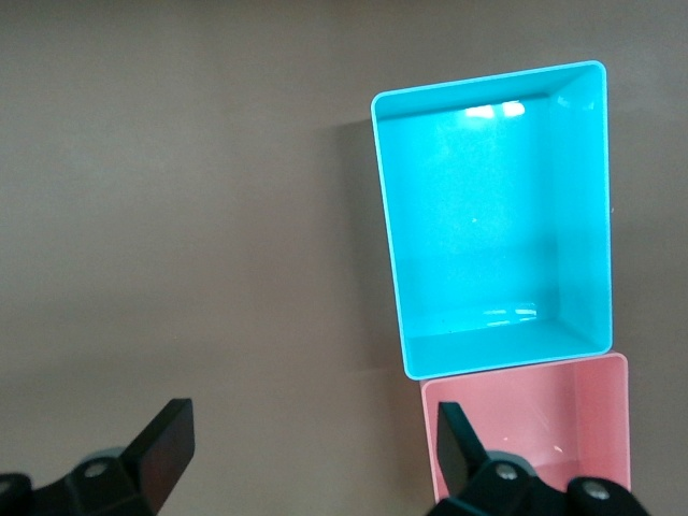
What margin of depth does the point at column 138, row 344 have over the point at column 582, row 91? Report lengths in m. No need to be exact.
0.12 meters
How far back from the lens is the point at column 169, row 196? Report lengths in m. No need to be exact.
0.54 meters
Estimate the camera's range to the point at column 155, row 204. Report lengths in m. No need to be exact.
0.55 meters
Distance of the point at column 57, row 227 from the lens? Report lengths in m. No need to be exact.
0.55 meters
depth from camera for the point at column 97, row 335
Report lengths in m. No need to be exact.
0.58 meters
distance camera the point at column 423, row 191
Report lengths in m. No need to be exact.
0.54 meters
